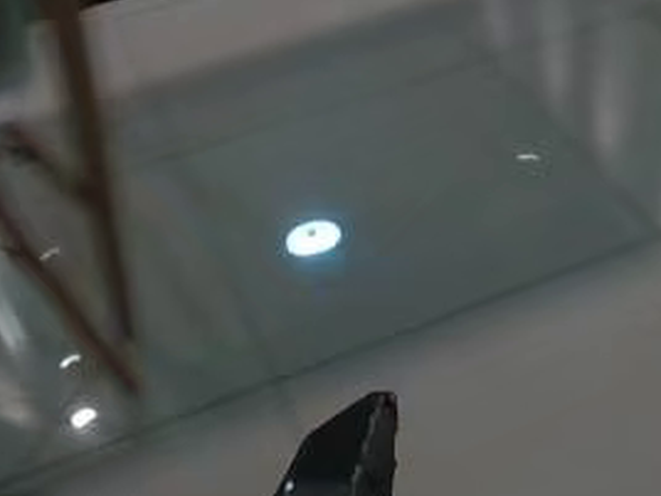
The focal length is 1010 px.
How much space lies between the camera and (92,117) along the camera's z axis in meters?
1.204

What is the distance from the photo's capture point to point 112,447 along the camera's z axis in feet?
3.952

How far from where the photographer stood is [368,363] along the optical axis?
123.7cm

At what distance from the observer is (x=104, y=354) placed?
1.234 meters

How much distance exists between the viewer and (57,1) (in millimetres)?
1150
